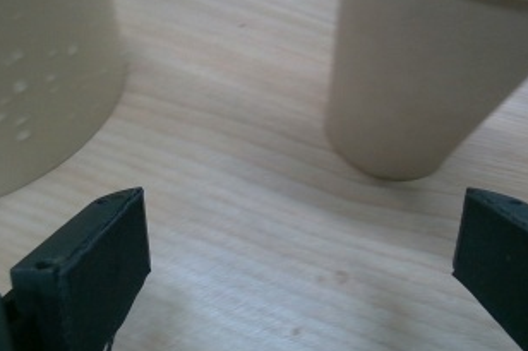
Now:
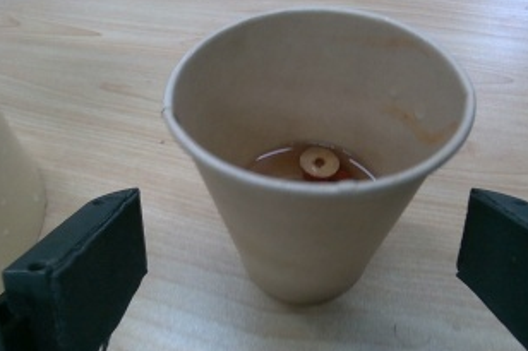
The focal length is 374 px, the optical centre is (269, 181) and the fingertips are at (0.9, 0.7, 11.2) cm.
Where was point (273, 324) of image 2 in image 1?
[357, 192]
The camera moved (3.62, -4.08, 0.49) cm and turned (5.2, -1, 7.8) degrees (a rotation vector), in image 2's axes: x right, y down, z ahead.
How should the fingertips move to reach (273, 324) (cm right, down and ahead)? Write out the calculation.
In image 1: (357, 192)
Lens distortion: small
With the camera's turn undone = (357, 192) rotated by (-5.2, 1, -7.8) degrees = (367, 214)
Shift in y = 214 - 324 = -110 px
Pixels from centre = 214 - 181 = 33 px
Depth = (focal length × move down - pixels from centre × move ahead) / shift = (374 × (-4.08) - 33 × 0.49) / (-110) = (-1525.92 - 16.17) / (-110) = -1542.09 / (-110) = 14.0 cm
Right of the camera = (x - centre x) × depth / focal length = (273 - 269) × 14.0 / 374 = 0.1 cm
Down from the camera = (y - centre y) × depth / focal length = (324 - 181) × 14.0 / 374 = 5.4 cm
Offset = (right, down, depth) - fingertips = (0.1, 5.4, 14.0) - (0.9, 0.7, 11.2) = (-0.8, 4.7, 2.8) cm
Between the fingers? no
